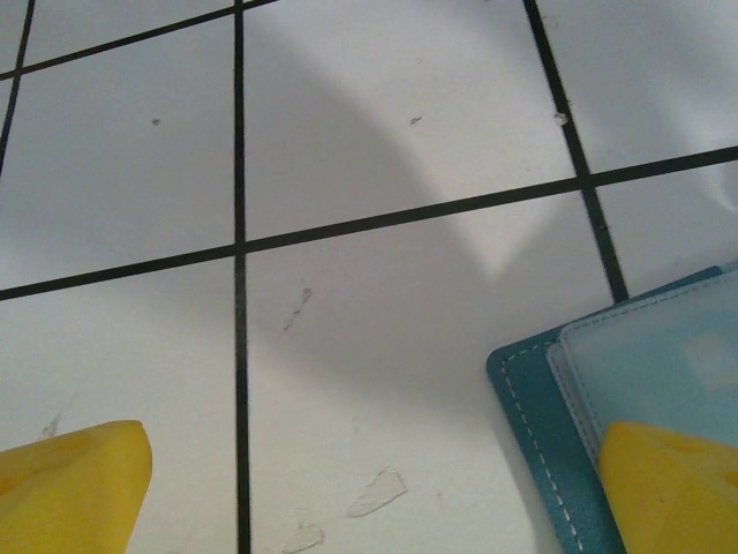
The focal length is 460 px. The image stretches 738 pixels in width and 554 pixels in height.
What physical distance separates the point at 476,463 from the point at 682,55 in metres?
0.124

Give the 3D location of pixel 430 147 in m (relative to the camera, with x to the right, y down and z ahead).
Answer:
(0.019, -0.039, 0.135)

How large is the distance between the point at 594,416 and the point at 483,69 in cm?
10.3

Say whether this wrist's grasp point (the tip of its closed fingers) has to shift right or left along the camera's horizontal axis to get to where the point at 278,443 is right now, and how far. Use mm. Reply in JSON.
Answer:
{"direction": "left", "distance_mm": 24}

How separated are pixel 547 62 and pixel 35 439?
0.188m

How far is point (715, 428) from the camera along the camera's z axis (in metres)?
0.092

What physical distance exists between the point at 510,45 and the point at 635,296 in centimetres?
8.5

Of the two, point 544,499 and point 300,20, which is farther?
point 300,20

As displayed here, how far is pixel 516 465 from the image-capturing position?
10.4cm

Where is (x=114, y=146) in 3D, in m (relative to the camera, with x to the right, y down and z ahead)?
(-0.091, -0.048, 0.163)

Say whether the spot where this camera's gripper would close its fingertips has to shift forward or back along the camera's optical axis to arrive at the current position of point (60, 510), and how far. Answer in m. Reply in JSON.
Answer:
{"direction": "back", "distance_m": 0.025}

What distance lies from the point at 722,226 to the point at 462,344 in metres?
0.069

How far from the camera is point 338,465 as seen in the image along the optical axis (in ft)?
0.369

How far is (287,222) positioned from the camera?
0.137 m

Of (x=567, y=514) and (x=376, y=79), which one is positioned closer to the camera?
(x=567, y=514)

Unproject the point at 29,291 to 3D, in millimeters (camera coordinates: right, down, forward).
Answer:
(-113, 4, 151)

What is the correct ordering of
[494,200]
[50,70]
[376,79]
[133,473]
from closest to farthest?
[133,473]
[494,200]
[376,79]
[50,70]

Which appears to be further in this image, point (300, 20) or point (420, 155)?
point (300, 20)

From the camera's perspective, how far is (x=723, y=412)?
93 mm

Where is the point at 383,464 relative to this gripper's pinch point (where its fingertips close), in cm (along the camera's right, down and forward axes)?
(0.3, 1.1, 1.7)

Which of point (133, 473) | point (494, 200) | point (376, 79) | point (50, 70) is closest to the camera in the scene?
point (133, 473)

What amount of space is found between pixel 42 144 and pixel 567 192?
0.186 m

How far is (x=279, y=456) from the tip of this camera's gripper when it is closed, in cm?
3.5

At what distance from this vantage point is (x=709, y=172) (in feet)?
0.377

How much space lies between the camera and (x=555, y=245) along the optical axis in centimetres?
11.8

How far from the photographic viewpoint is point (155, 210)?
5.90 inches

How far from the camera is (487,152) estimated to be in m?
0.130
